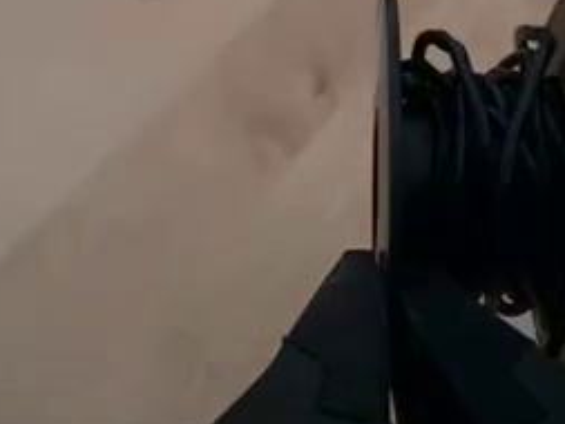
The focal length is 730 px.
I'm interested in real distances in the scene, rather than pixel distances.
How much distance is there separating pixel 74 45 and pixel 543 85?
0.162 m

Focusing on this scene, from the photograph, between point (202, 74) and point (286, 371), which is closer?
point (286, 371)

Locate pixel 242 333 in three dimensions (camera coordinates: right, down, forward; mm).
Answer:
(-10, 32, 194)

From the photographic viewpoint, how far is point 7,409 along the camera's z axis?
18.0 cm

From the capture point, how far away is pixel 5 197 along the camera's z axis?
20.6 centimetres

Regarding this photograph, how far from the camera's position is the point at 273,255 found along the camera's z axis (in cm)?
20.6

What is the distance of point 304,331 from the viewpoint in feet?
0.260

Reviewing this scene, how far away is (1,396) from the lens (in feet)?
0.595

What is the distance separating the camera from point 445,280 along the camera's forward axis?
0.094 meters

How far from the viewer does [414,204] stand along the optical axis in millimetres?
113

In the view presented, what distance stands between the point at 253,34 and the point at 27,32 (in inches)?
2.87

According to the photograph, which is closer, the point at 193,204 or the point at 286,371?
the point at 286,371

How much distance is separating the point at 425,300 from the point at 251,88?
157 mm

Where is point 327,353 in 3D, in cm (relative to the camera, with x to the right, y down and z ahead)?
(0.5, 1.4, 7.4)

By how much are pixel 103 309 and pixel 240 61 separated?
3.64 inches

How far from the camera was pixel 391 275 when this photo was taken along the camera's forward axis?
9.5cm

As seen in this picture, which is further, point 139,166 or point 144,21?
point 144,21

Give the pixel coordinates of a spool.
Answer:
[512,179]
